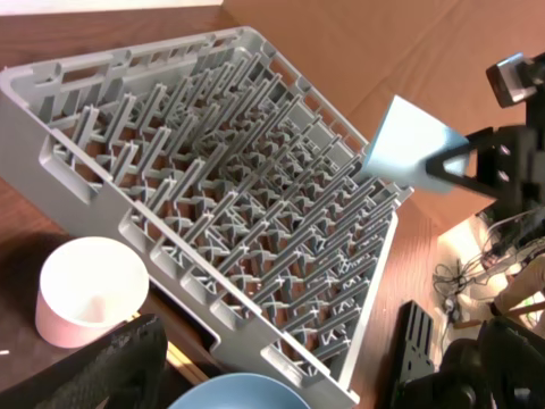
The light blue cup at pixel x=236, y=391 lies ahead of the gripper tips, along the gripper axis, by 0.172 m.
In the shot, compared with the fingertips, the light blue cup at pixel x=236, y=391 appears lower.
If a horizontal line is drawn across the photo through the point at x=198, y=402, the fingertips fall above it.
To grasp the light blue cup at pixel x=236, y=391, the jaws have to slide left.
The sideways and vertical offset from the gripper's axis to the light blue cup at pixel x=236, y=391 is 0.088 m to the left and 0.250 m down.
